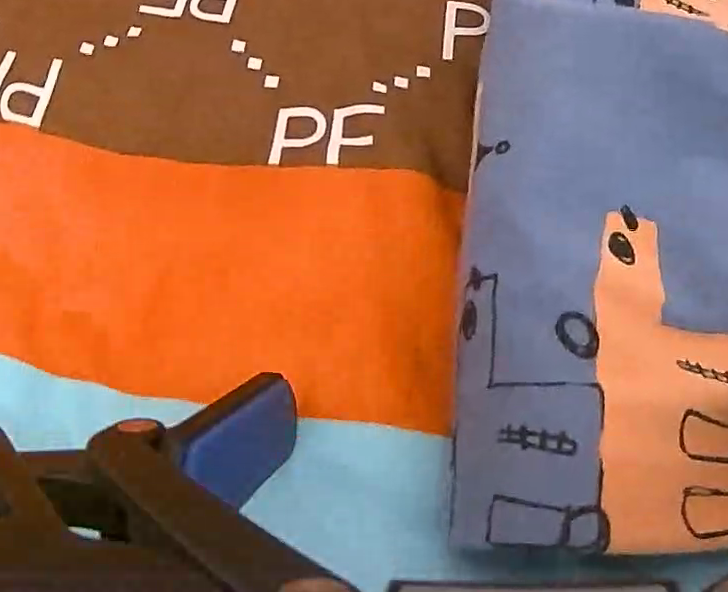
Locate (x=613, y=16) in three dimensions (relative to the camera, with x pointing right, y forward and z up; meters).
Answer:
(0.064, 0.175, 0.073)

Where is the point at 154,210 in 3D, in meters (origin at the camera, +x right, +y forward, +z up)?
(-0.058, 0.196, 0.022)

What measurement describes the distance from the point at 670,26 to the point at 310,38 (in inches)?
4.54

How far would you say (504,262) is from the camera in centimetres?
15.4

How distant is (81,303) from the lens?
0.178 meters

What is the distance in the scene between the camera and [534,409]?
13.7 cm

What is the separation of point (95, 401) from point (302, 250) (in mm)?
65

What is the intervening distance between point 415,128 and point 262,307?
71 millimetres

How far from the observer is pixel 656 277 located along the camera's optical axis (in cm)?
14.9

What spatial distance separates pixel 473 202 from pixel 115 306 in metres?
0.092

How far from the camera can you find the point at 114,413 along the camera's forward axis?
0.532 feet

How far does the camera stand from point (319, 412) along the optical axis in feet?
0.537

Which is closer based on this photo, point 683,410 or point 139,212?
point 683,410

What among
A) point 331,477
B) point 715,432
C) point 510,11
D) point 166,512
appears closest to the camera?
point 166,512

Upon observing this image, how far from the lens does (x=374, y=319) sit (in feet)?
0.577

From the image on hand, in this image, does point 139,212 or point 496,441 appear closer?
point 496,441

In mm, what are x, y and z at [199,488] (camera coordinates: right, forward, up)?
(-21, 88, -24)

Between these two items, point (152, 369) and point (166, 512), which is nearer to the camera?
point (166, 512)

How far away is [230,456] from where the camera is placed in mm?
118

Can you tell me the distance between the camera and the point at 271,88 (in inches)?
8.69

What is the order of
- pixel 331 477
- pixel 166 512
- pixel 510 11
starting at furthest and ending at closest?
pixel 510 11
pixel 331 477
pixel 166 512
